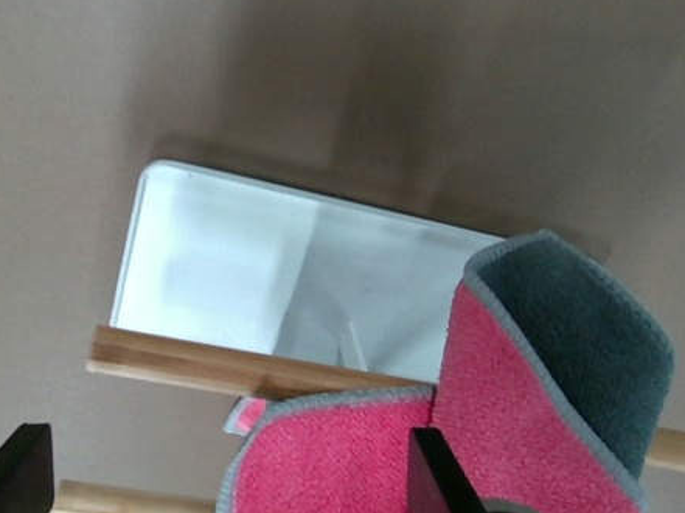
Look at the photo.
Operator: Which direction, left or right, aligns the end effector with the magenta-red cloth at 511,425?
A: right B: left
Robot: A: right
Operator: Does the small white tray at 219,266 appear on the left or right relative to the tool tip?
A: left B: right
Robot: A: left
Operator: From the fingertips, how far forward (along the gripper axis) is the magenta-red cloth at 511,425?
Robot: 18 millimeters
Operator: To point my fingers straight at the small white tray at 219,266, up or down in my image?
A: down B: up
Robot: B: up
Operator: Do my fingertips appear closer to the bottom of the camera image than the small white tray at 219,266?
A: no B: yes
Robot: B: yes
